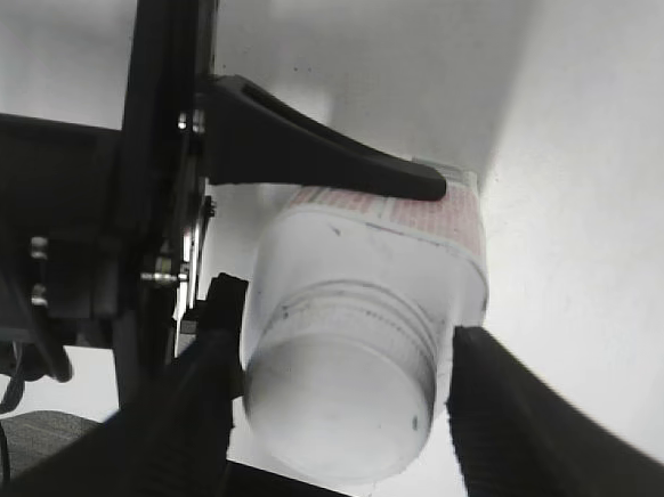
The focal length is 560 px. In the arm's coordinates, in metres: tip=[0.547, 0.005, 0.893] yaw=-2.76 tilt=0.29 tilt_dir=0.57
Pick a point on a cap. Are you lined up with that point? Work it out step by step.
Cap: pixel (339, 399)
Going straight down, the gripper lands at: (341, 369)
Gap right in the image ≈ 0.004 m
Gap up in the image ≈ 0.007 m (measured in the arm's xy plane; from this camera angle, the point appears below the landing spot)
Image right, in the arm's axes = (cos(yaw), sin(yaw)) = (cos(-2.76), sin(-2.76)) = (-0.928, -0.372)
Image up, in the arm's axes = (-sin(yaw), cos(yaw)) = (0.372, -0.928)
Move = gap right × image right + gap up × image up = 0.004 × (-0.928, -0.372) + 0.007 × (0.372, -0.928) = (-0.001, -0.008) m
New position = tip + move = (0.547, 0.005) + (-0.001, -0.008) = (0.546, -0.003) m
Distance to move = √((-0.001)² + (-0.008)²) = 0.008 m
Lined up (within 0.02 m)? 0.008 < 0.02, so yes
